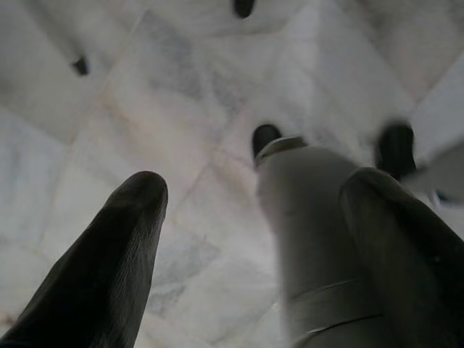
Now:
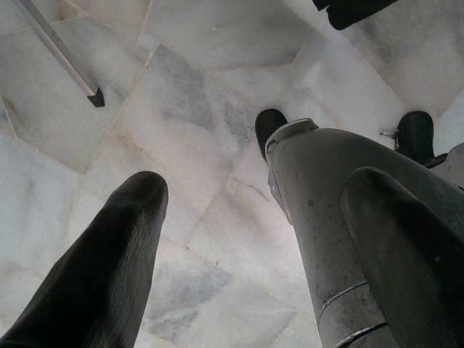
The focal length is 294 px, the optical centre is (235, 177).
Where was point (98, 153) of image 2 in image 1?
[85, 123]
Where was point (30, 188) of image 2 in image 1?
[15, 159]
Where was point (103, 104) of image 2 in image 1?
[88, 72]
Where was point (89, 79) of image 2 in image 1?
[74, 45]
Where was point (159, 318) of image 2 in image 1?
hidden
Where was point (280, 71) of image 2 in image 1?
[270, 39]
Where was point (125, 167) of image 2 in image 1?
[112, 138]
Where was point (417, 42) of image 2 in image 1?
[411, 10]
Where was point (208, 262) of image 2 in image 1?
[196, 236]
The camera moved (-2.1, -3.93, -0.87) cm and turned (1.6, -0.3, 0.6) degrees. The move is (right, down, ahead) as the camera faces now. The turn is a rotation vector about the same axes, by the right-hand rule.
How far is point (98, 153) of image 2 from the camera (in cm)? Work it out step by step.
Match in image 1: (85, 123)
Lens distortion: small
Without the rotation = (85, 123) rotated by (-1.6, 0.3, -0.6) degrees = (87, 133)
Shift in y = 133 − 153 = -20 px
Pixels from centre = 133 − 177 = -44 px
Depth = (focal length × move down − pixels from centre × move ahead) / shift = (294 × (-3.93) − (-44) × (-0.87)) / (-20) = (-1155.42 − 38.28) / (-20) = -1193.7 / (-20) = 59.7 cm
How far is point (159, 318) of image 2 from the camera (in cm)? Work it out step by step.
Match in image 1: hidden, so can't triangulate
Depth by eye ≈ 68.4 cm
